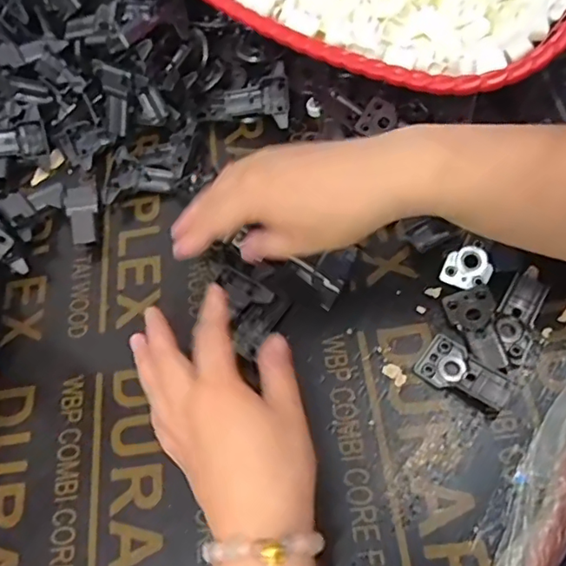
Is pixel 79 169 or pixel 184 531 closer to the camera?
pixel 184 531

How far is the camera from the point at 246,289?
411mm

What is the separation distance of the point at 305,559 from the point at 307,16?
384 mm

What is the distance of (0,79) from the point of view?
0.494 m

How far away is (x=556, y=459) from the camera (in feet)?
1.097

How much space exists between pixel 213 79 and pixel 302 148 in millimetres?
227

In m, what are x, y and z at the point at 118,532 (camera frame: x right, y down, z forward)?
(-0.108, 0.164, 0.356)

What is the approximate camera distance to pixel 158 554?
0.348 meters

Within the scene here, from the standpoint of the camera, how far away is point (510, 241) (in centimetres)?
34.1

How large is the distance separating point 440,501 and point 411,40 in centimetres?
34.1

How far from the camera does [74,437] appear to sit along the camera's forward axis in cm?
39.0

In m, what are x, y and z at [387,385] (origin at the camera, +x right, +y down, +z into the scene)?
(0.072, 0.070, 0.374)

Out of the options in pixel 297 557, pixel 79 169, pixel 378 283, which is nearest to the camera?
pixel 297 557

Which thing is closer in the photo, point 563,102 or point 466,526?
point 466,526

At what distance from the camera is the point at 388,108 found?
1.477ft

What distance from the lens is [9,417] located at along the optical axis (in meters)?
0.406

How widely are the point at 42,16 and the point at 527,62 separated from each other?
0.433 m

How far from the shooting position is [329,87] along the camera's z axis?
1.546 feet

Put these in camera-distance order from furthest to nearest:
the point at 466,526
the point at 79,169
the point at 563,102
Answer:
the point at 79,169 → the point at 563,102 → the point at 466,526

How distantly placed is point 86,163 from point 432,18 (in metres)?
0.319

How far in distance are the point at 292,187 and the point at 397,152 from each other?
62 mm

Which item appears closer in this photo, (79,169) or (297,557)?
(297,557)

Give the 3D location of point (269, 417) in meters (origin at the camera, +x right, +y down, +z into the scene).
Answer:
(-0.007, 0.074, 0.298)
